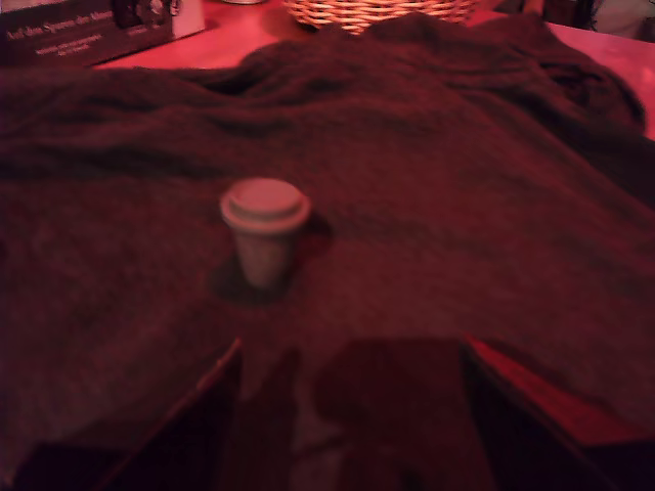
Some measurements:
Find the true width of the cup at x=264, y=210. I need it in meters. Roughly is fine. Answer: 0.03 meters
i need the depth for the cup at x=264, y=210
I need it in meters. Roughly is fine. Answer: 0.18 meters
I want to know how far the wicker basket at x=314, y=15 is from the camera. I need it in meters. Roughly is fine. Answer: 0.48 meters
